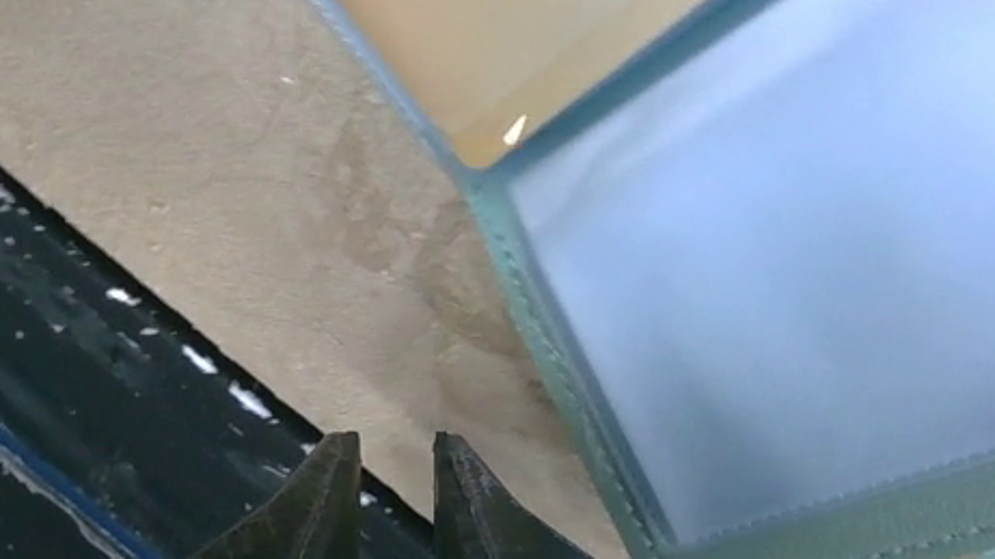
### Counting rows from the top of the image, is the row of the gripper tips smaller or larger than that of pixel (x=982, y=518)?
smaller

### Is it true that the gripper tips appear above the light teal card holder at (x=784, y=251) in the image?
no

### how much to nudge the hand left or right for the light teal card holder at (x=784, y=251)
right: 51 mm

